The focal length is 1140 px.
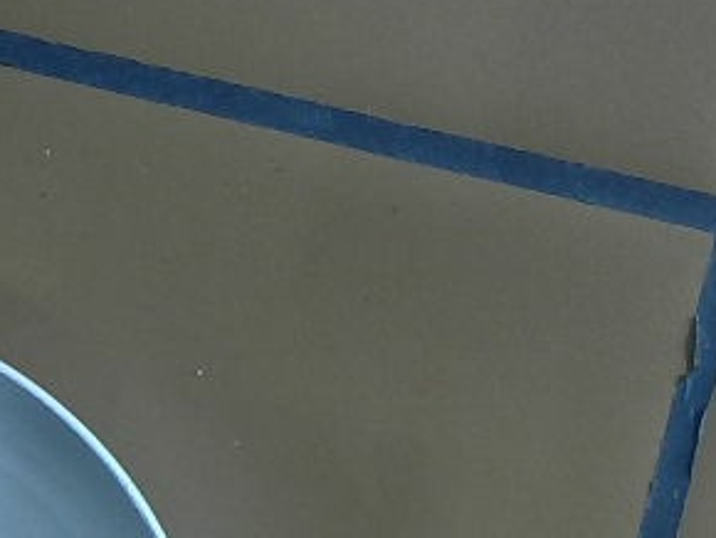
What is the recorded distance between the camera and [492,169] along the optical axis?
0.318 meters

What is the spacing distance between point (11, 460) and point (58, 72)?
110 mm

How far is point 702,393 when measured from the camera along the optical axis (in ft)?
1.005

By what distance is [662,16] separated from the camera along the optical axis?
31.5 centimetres

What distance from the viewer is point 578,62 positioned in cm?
31.7

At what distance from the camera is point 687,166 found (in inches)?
12.27

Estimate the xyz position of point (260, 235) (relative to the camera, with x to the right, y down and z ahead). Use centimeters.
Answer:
(-2.7, -0.9, 32.4)

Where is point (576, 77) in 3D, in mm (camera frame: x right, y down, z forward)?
(60, -52, 317)

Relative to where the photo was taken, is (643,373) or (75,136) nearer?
(643,373)

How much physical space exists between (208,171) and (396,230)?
0.055 m

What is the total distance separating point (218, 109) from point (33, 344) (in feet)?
0.278

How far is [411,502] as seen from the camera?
313mm

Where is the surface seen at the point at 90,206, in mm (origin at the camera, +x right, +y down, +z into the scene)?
(-75, -17, 330)

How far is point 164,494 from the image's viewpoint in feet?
1.057

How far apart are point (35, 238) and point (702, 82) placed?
0.626 feet

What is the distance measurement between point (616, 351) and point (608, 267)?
2.3 centimetres

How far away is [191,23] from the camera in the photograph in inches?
13.01

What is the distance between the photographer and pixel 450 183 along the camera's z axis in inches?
12.54

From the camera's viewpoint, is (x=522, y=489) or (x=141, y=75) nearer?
(x=522, y=489)

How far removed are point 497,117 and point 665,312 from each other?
71mm
